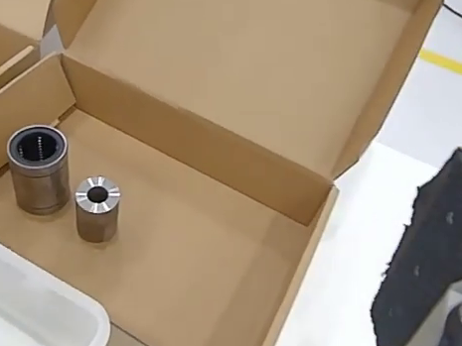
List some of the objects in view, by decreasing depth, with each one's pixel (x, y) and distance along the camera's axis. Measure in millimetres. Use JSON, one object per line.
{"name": "metal cylinder", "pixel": [37, 155], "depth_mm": 430}
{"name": "metal cylinder", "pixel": [96, 198], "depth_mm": 413}

